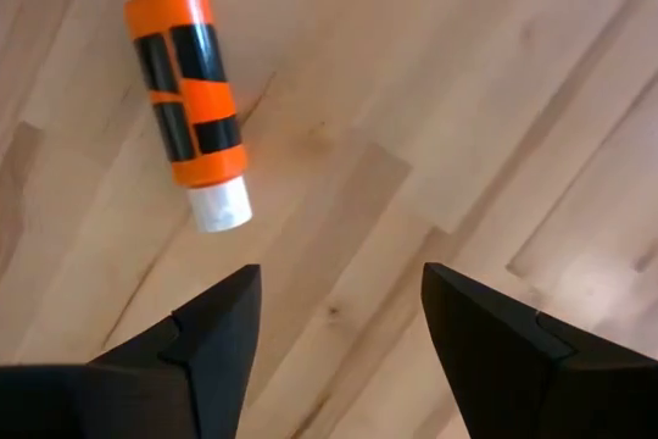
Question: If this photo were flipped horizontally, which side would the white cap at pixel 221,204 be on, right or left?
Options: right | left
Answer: right

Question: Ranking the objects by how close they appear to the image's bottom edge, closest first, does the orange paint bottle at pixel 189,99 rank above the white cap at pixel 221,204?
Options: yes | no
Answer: no

